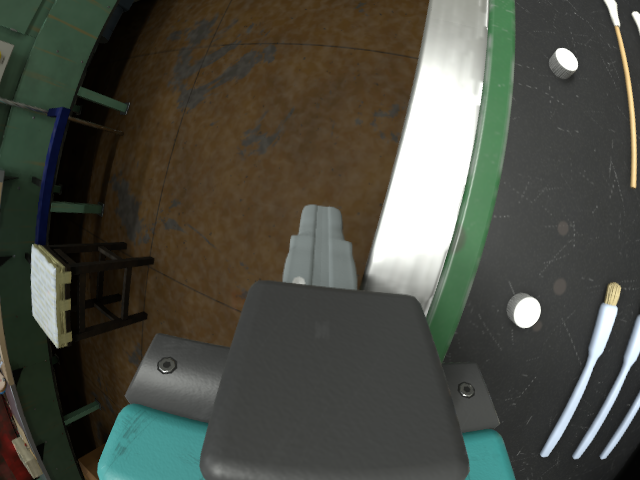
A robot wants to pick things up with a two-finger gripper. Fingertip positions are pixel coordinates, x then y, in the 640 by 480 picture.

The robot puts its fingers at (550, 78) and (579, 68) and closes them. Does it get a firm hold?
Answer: Yes

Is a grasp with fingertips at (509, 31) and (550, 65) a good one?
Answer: No

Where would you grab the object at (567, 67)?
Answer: [[541, 48], [579, 85]]

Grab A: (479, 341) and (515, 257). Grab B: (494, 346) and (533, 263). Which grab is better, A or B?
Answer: B

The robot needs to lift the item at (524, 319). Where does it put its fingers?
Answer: [[504, 333], [536, 281]]

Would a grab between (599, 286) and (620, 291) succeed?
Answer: No

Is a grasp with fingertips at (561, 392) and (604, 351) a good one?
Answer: No

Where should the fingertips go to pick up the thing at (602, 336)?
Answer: [[568, 376], [593, 378]]

